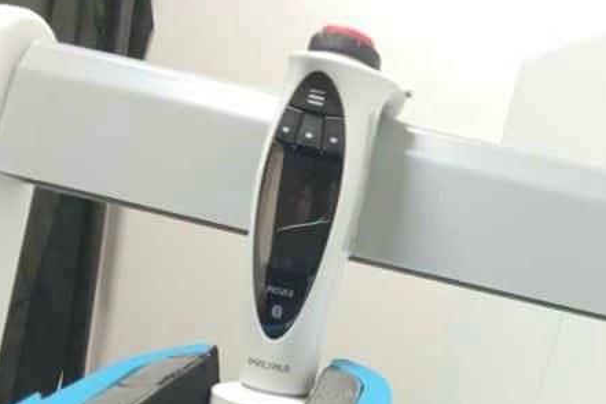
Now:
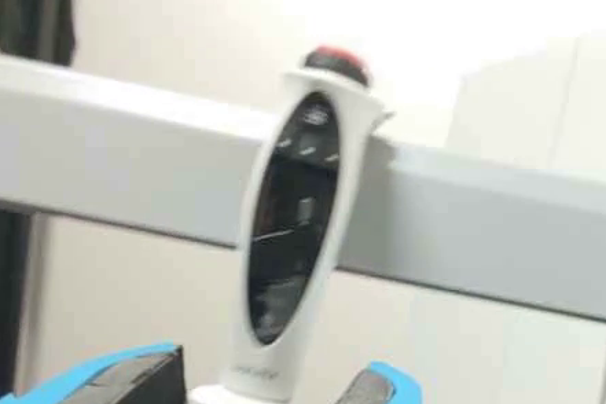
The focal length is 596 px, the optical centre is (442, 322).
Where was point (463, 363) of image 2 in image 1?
[506, 360]
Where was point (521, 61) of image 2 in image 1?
[582, 44]
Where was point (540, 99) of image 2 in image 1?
[600, 85]
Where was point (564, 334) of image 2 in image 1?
out of view
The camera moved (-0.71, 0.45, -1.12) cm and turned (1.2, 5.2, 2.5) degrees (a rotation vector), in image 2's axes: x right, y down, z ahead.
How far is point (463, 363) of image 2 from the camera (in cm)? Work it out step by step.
In image 1: (506, 360)
Lens distortion: small
With the camera's turn undone = (506, 360) rotated by (-1.2, -5.2, -2.5) degrees = (454, 371)
Shift in x = 454 - 463 = -9 px, too small to triangulate
Estimated depth ~ 40.7 cm
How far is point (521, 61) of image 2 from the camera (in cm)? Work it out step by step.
In image 1: (582, 44)
Lens distortion: small
With the camera's turn undone = (582, 44) rotated by (-1.2, -5.2, -2.5) degrees = (513, 59)
Shift in x = 513 - 521 = -8 px, too small to triangulate
Estimated depth ~ 38.3 cm
